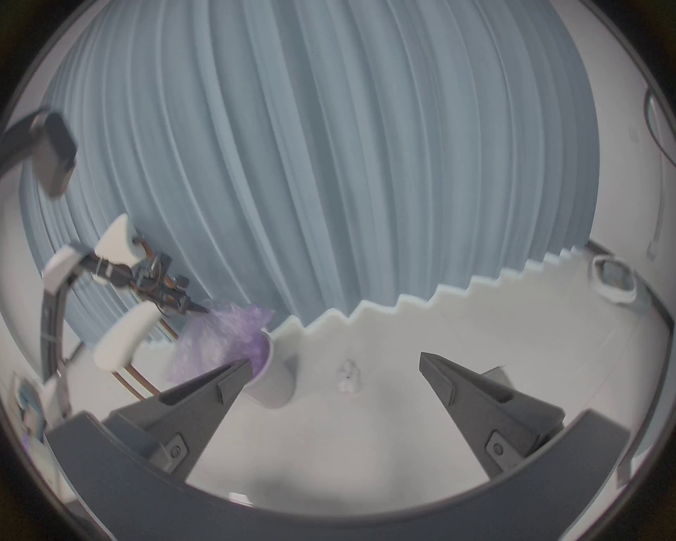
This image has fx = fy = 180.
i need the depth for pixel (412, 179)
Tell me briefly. 53.3 cm.
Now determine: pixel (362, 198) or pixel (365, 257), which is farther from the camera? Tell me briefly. The more distant is pixel (365, 257).
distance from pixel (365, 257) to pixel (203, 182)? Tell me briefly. Just about 66.8 cm.
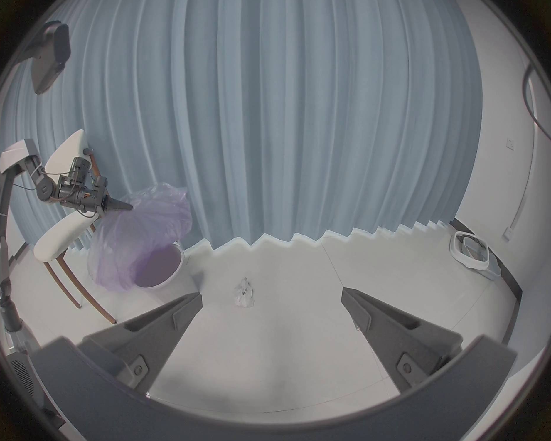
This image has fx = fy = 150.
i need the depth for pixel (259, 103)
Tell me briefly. 50.4 cm.
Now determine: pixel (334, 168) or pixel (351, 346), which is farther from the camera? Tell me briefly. The more distant is pixel (334, 168).
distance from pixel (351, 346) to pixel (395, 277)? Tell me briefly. Just about 41.4 cm.
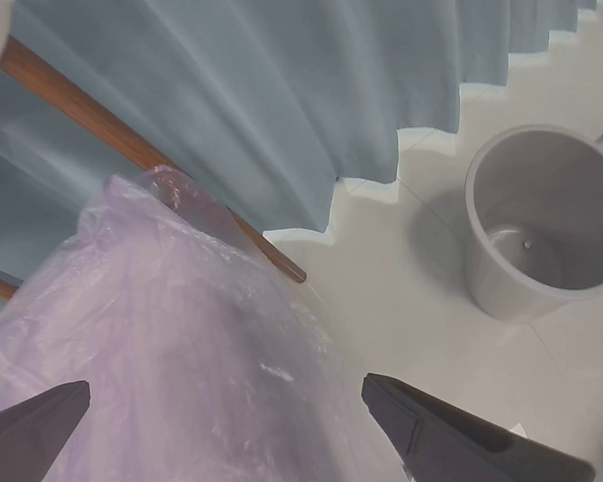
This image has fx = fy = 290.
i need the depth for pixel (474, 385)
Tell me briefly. 44.2 cm.
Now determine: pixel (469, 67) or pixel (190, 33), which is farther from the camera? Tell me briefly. The more distant is pixel (469, 67).
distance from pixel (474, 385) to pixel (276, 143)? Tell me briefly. Just about 50.1 cm.
